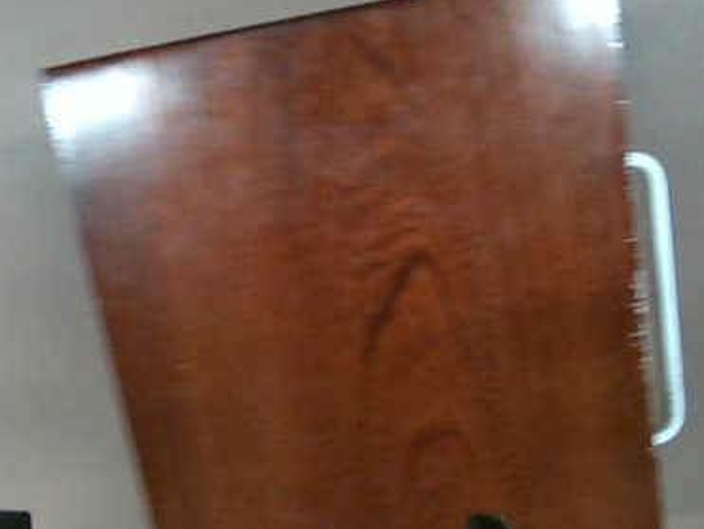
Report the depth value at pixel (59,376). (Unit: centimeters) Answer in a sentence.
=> From where the picture was taken, pixel (59,376) is about 58.1 centimeters away.
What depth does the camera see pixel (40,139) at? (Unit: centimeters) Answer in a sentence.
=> The range from the camera to pixel (40,139) is 54.5 centimeters.
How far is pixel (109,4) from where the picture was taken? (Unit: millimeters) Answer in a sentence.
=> Pixel (109,4) is at a depth of 526 millimeters.
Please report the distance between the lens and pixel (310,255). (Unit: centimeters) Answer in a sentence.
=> The camera is separated from pixel (310,255) by 34.7 centimeters.
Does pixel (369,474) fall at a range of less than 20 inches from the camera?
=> yes
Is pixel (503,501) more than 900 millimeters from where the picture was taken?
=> no
